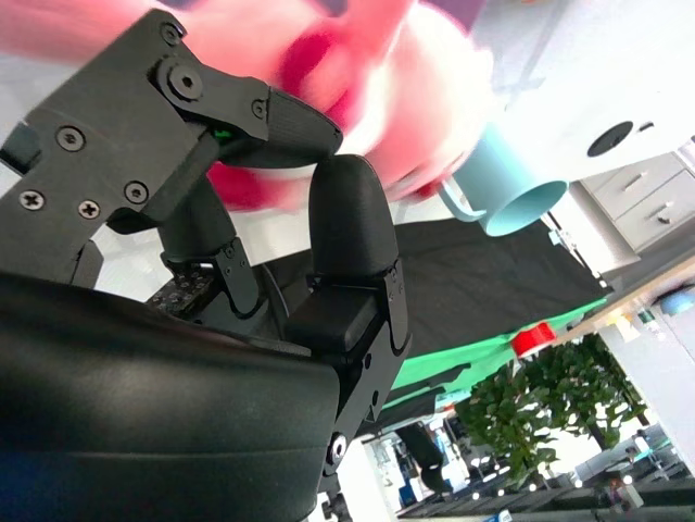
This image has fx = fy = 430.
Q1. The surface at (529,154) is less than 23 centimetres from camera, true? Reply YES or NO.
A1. NO.

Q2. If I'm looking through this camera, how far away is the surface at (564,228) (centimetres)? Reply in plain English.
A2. The range from the camera to the surface at (564,228) is 104.1 centimetres.

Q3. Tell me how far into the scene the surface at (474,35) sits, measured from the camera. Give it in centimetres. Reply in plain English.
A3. The surface at (474,35) has a depth from the camera of 30.1 centimetres.

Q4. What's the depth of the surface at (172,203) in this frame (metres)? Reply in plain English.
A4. Measured from the camera, the surface at (172,203) is 0.081 metres away.

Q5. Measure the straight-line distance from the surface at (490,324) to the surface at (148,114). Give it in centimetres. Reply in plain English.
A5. The 3D distance between the surface at (490,324) and the surface at (148,114) comes to 87.6 centimetres.

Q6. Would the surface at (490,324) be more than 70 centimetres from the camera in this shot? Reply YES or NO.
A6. YES.

